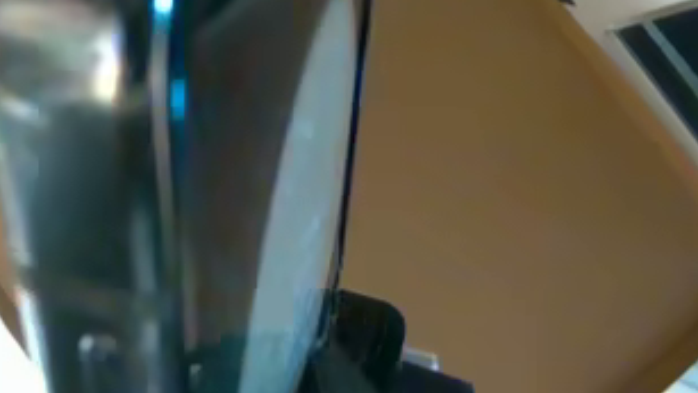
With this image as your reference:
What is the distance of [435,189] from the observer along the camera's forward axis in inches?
38.73

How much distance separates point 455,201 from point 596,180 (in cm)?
20.2

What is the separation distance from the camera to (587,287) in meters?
1.040

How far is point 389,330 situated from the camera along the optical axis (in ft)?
0.668

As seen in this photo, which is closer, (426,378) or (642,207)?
(426,378)

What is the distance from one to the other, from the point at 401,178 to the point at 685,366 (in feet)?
1.490

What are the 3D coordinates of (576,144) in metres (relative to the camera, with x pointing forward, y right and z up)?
(1.035, 0.302, 0.073)

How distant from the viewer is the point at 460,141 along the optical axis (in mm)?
991

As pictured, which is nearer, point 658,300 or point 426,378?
point 426,378

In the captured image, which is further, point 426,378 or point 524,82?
point 524,82

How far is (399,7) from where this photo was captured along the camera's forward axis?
38.21 inches

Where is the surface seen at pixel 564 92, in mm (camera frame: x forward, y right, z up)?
(1032, 289, 144)

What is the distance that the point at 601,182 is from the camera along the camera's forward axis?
1045mm

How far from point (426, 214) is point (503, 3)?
0.307 meters

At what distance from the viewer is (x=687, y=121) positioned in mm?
1063

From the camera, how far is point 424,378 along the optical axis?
0.670ft

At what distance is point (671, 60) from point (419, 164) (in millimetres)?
348
